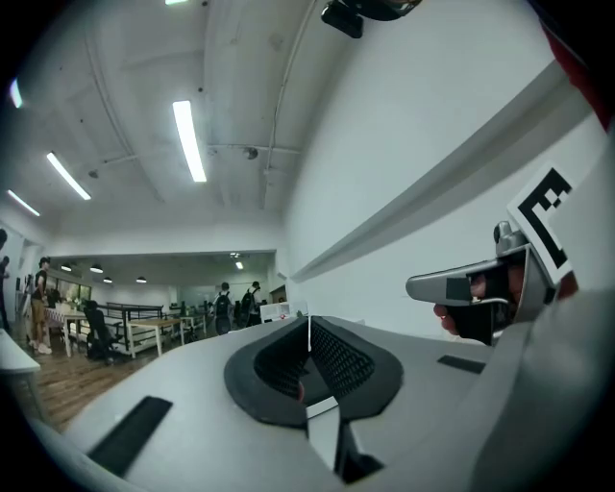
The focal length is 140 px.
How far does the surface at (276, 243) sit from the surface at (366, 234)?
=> Close to 225.1 centimetres.
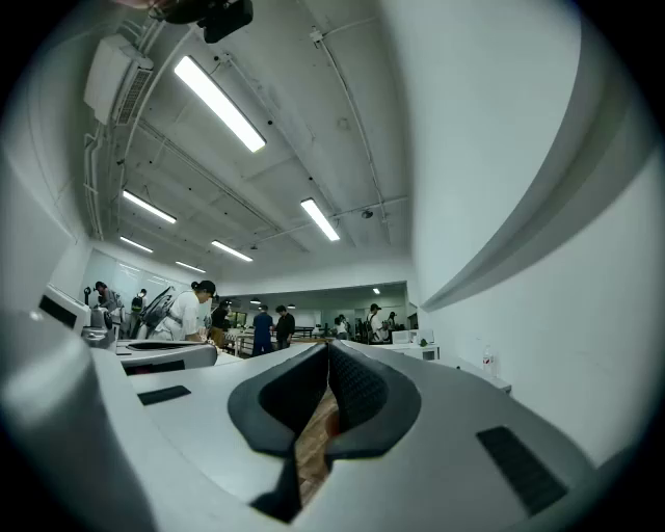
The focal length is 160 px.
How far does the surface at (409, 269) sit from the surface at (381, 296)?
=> Close to 217.3 centimetres.
